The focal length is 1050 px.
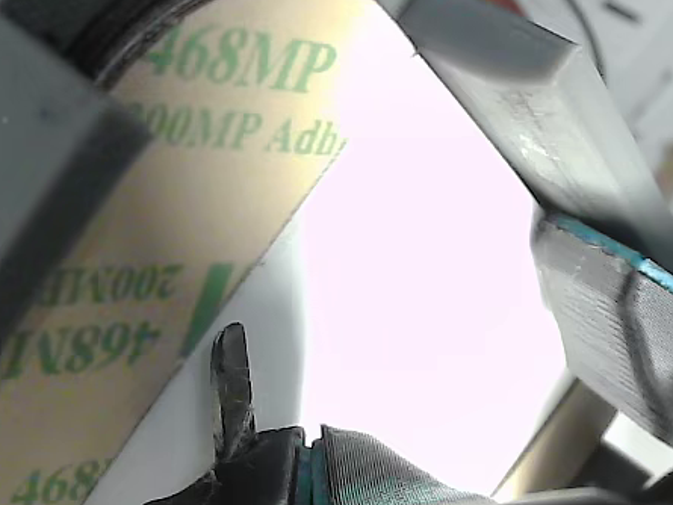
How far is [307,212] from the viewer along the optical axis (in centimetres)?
11.4

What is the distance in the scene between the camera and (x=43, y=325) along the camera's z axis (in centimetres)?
9.4

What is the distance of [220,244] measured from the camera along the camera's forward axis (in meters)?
0.11

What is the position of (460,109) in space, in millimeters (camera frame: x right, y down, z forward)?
(15, -17, 126)

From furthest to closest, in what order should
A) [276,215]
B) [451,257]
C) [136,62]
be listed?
[451,257]
[276,215]
[136,62]

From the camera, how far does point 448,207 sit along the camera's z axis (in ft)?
0.44

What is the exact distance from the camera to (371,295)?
5.19 inches

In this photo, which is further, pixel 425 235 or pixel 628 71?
pixel 628 71

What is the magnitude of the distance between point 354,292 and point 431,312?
0.76 inches

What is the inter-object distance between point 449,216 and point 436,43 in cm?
2.9

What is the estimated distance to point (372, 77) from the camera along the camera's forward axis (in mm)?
109

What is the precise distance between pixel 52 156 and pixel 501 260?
0.09 metres

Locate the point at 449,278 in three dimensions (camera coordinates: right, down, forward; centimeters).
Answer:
(1.5, 0.4, 14.3)

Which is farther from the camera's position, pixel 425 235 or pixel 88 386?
pixel 425 235

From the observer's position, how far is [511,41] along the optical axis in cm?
10.9

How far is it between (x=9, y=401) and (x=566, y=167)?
0.07 meters

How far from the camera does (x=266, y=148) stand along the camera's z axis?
103 millimetres

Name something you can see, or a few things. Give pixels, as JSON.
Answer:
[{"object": "protective film", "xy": [133, 310]}]
